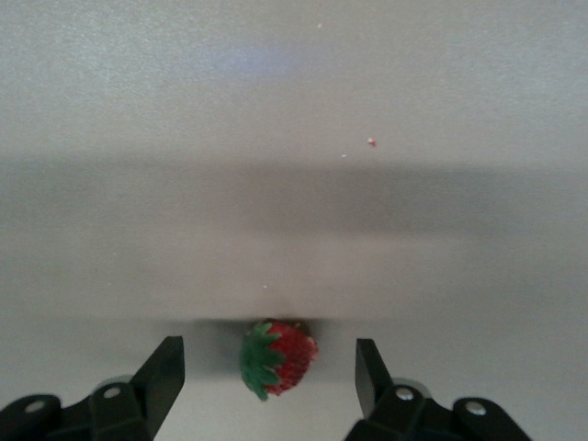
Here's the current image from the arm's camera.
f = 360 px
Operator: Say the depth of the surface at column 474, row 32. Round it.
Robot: The surface at column 474, row 32 sits about 5 in away.
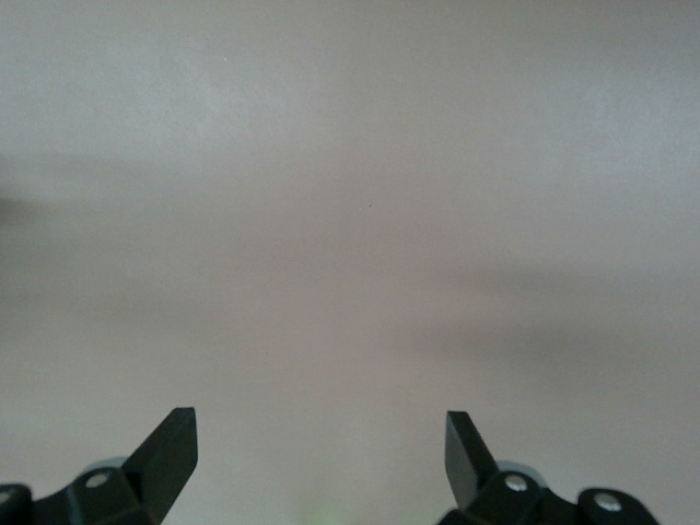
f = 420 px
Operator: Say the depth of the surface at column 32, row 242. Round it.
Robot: The surface at column 32, row 242 sits about 22 in away.
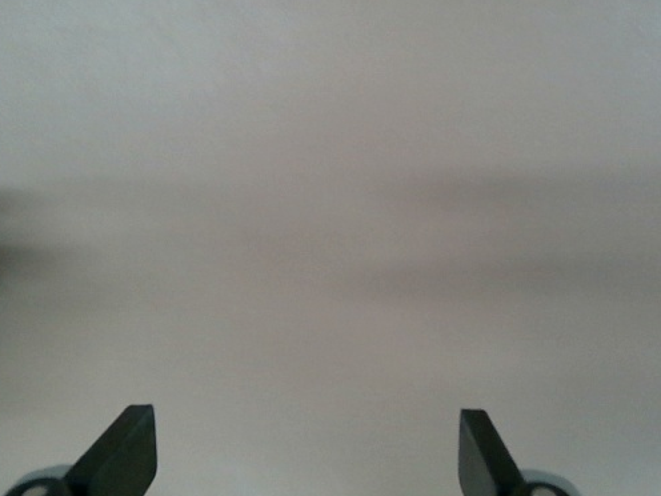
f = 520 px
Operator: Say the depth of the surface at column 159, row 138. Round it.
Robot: The surface at column 159, row 138 sits about 19 in away.
